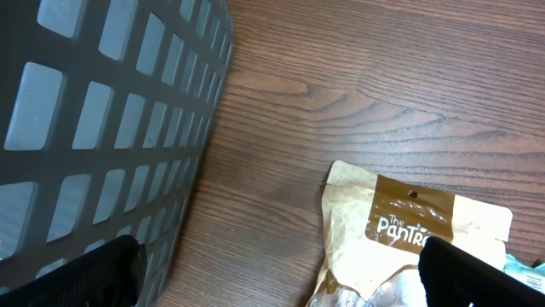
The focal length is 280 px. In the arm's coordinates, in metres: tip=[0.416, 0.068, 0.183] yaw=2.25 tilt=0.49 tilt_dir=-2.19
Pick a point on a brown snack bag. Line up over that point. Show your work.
Brown snack bag: at (385, 213)
Spot straight below the gripper: (298, 191)
Error right in the image ~ 0.078 m
Error up in the image ~ -0.014 m
Image right, in the arm's axes = (cos(yaw), sin(yaw)) = (cos(2.25), sin(2.25)) = (-0.628, 0.778)
Image up, in the arm's axes = (-sin(yaw), cos(yaw)) = (-0.778, -0.628)
Move = error right * image right + error up * image up = 0.078 * (-0.628, 0.778) + (-0.014) * (-0.778, -0.628) = (-0.038, 0.069) m
Target = tip + move = (0.416, 0.068) + (-0.038, 0.069) = (0.378, 0.137) m
Distance to move = sqrt((-0.038)**2 + 0.069**2) = 0.079 m
Already lined up (within 0.02 m)? 0.079 >= 0.02, so no
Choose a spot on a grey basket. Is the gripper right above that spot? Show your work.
Grey basket: at (114, 65)
Spot straight below the gripper: (298, 191)
Error right in the image ~ -0.065 m
Error up in the image ~ 0.069 m
Image right, in the arm's axes = (cos(yaw), sin(yaw)) = (cos(2.25), sin(2.25)) = (-0.628, 0.778)
Image up, in the arm's axes = (-sin(yaw), cos(yaw)) = (-0.778, -0.628)
Move = error right * image right + error up * image up = -0.065 * (-0.628, 0.778) + 0.069 * (-0.778, -0.628) = (-0.013, -0.094) m
Target = tip + move = (0.416, 0.068) + (-0.013, -0.094) = (0.403, -0.026) m
Distance to move = sqrt((-0.013)**2 + (-0.094)**2) = 0.095 m
Lined up (within 0.02 m)? 0.095 >= 0.02, so no
